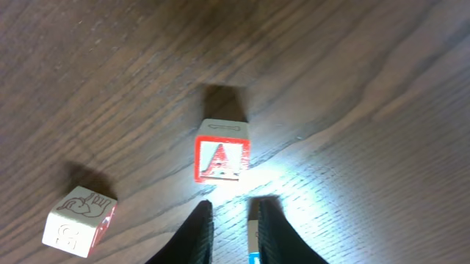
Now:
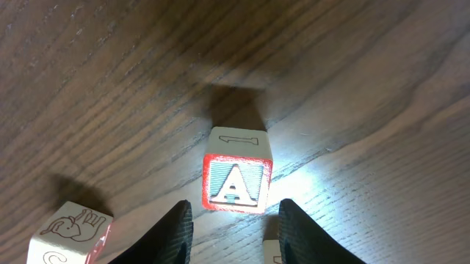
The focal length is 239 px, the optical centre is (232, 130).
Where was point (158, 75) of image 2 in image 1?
[160, 76]
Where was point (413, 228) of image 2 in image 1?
[374, 207]
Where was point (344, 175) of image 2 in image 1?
[313, 160]
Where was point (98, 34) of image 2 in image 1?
[113, 44]
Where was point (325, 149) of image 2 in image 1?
[296, 137]
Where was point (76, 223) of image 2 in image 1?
[85, 203]
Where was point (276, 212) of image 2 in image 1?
[257, 195]
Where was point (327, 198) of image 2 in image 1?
[301, 181]
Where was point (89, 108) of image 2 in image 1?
[101, 104]
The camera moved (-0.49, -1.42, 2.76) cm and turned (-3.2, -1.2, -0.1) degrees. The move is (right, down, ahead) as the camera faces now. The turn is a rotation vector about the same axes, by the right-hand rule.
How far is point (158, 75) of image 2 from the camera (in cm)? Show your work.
Same point in image 1: (160, 76)
Lens distortion: small
With the camera's turn undone = (160, 76) rotated by (3.2, 1.2, 0.1) degrees = (165, 62)
Disparity in y = 62 - 75 = -13 px
Pixels from centre = 62 - 130 = -68 px
Depth = (focal length * move down - pixels from centre * move ahead) / disparity = (239 * (-1.42) - (-68) * 2.76) / (-13) = (-339.38 - (-187.68)) / (-13) = -151.7 / (-13) = 11.7 cm
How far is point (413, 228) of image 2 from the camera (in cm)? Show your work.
Same point in image 1: (374, 207)
Lens distortion: small
With the camera's turn undone = (374, 207) rotated by (3.2, 1.2, 0.1) degrees = (378, 194)
Disparity in x = 378 - 413 = -35 px
Pixels from centre = 378 - 232 = 146 px
Depth = (focal length * move right - pixels from centre * move ahead) / disparity = (239 * (-0.49) - 146 * 2.76) / (-35) = (-117.11 - 402.96) / (-35) = -520.07 / (-35) = 14.9 cm
